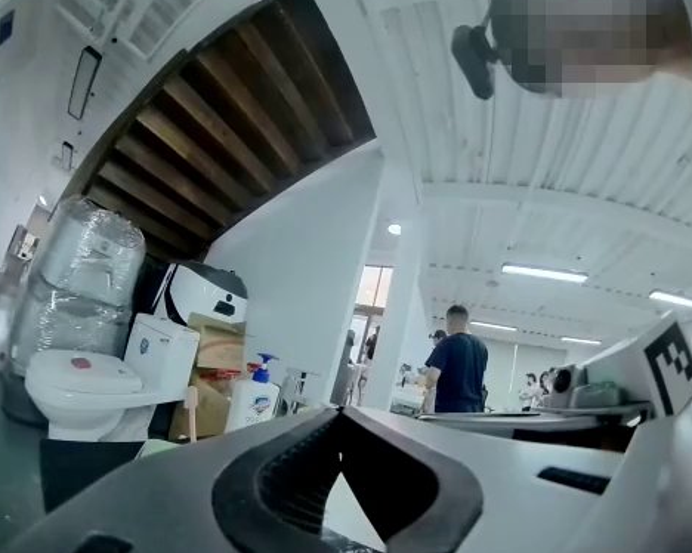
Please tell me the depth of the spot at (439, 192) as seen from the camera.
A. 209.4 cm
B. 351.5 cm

A.

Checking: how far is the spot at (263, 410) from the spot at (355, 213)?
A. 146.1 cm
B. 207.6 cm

A.

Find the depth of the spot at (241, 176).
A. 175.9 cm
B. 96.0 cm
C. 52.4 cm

A.

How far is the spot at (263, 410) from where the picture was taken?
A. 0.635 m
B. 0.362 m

B.

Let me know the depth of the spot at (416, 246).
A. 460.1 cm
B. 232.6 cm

B.

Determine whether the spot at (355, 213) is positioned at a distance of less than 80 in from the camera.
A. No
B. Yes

B.

